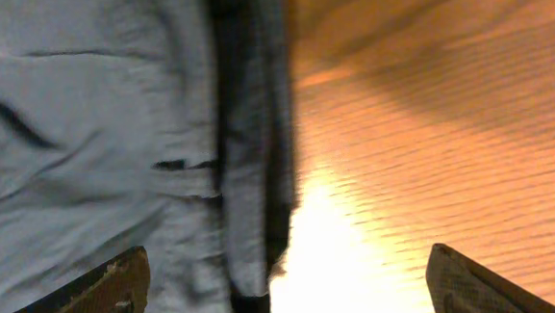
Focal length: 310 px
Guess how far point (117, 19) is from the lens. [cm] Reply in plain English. The range from the camera to point (117, 19) is 18.0 centimeters.
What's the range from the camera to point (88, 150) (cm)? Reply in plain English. Along the camera's viewing axis, point (88, 150) is 20.0 centimeters out.
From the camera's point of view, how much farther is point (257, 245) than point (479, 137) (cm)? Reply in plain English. Relative to point (479, 137), point (257, 245) is further back by 2.4 centimeters.
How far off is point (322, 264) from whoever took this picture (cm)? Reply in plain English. Point (322, 264) appears at a camera distance of 18.3 centimeters.
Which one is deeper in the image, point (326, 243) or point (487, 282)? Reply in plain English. As for point (487, 282) and point (326, 243), the farther away is point (326, 243).
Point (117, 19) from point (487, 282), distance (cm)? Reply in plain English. distance from point (117, 19) to point (487, 282) is roughly 20.7 centimeters
